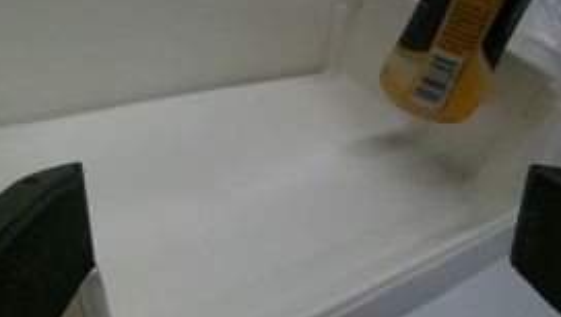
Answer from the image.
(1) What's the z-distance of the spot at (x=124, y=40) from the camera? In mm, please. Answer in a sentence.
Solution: Relative to the camera, the spot at (x=124, y=40) sits at a depth of 275 mm.
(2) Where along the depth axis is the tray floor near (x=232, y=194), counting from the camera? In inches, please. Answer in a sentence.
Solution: The tray floor near (x=232, y=194) sits 9.8 in from the camera.
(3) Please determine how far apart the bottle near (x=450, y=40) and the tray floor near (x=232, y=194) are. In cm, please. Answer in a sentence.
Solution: The actual distance between the bottle near (x=450, y=40) and the tray floor near (x=232, y=194) is close to 14.1 cm.
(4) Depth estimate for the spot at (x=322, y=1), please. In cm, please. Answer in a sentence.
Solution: Looking through the camera, the spot at (x=322, y=1) is about 34.6 cm away.
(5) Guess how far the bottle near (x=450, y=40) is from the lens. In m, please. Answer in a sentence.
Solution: From the viewpoint of this photo, the bottle near (x=450, y=40) is 0.237 m away.
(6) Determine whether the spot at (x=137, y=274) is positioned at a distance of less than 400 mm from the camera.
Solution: yes
